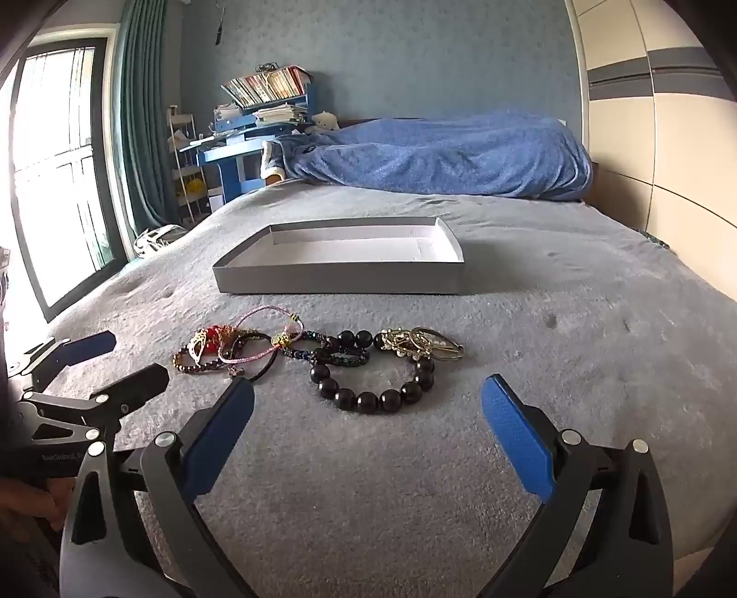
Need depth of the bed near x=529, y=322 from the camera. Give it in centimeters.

about 24.1 centimeters

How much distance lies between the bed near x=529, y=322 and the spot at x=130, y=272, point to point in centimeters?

about 61.5 centimeters

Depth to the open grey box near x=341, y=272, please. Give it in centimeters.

about 28.9 centimeters

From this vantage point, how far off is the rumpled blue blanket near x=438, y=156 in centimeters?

about 96.2 centimeters

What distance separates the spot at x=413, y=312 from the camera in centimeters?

about 26.9 centimeters

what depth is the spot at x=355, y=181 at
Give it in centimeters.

about 105.8 centimeters

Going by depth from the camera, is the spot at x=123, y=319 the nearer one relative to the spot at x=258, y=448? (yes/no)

no

